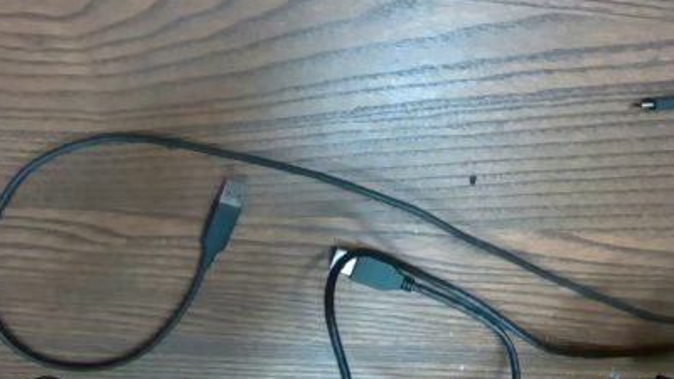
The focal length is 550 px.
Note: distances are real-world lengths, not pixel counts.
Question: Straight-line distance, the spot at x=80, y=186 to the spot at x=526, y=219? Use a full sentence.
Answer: A string stretched from the spot at x=80, y=186 to the spot at x=526, y=219 would measure 24.5 cm.

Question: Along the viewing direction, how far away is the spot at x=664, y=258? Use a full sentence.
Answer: Looking through the camera, the spot at x=664, y=258 is about 31.9 cm away.

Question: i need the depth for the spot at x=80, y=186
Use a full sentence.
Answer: The estimated depth of the spot at x=80, y=186 from the camera is 28.9 cm.

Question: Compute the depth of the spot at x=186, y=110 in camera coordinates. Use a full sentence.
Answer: The spot at x=186, y=110 has a depth from the camera of 28.9 cm.

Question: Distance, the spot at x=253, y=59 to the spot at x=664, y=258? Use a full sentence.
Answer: The distance separating the spot at x=253, y=59 and the spot at x=664, y=258 is roughly 26.3 cm.

